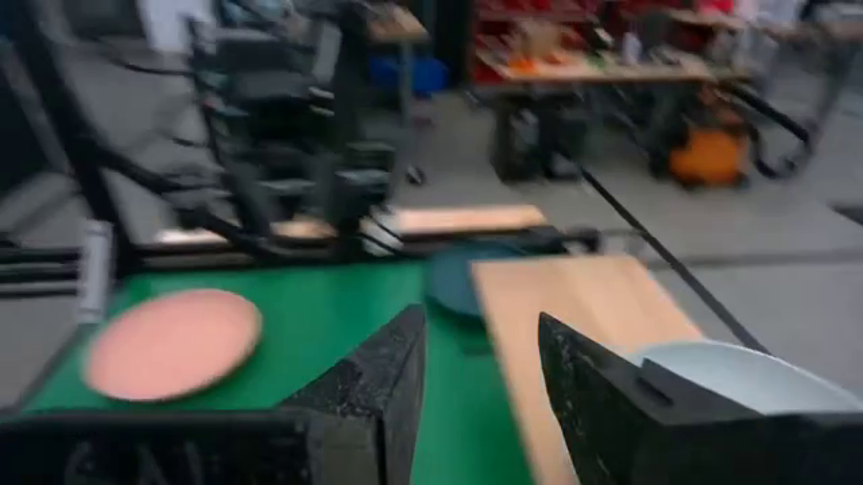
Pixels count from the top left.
To aim at the mint plate seen at [755, 377], must I shift up or down in what my camera sees?
[A] down
[B] up

A

Could you tell me how far to the left or right the mint plate seen at [755, 377] is from the fingers?
[A] right 201 mm
[B] left 201 mm

A

Give me the range from the camera to the mint plate seen at [755, 377].
[A] 27 mm
[B] 284 mm
[C] 59 mm
[D] 130 mm

B

